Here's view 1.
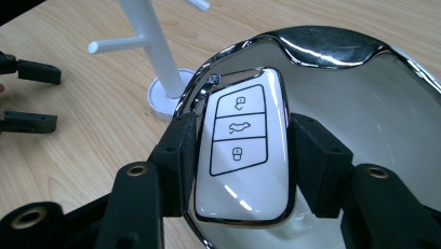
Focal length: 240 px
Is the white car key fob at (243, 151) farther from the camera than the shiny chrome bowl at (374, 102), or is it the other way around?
The shiny chrome bowl
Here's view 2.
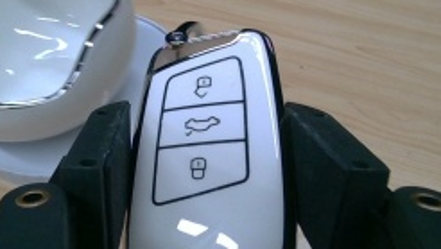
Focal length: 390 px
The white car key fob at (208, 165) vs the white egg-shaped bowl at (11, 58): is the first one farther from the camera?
No
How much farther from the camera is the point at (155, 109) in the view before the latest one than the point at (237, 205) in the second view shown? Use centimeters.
13.7 centimeters
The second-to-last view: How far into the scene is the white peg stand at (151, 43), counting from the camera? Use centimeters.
Approximately 17.7 centimeters
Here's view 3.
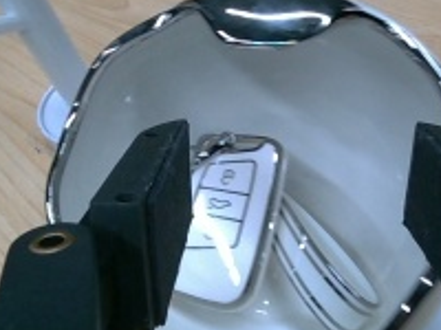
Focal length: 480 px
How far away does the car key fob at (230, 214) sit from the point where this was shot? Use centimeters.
Approximately 17.9 centimeters
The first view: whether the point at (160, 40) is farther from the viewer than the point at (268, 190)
Yes
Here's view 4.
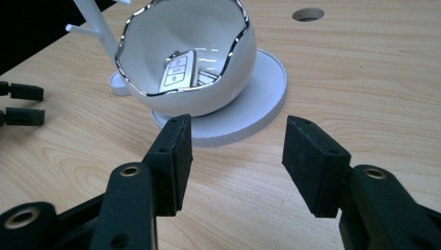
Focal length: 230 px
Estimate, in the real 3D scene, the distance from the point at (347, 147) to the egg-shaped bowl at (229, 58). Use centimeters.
Approximately 13.0 centimeters
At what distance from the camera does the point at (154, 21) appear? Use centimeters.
Approximately 24.2 centimeters
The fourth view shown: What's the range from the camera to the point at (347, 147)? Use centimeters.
Approximately 19.9 centimeters
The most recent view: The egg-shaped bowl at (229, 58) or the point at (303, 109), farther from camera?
The point at (303, 109)
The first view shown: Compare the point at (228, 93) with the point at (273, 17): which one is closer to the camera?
The point at (228, 93)
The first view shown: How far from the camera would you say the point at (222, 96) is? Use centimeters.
Approximately 11.7 centimeters
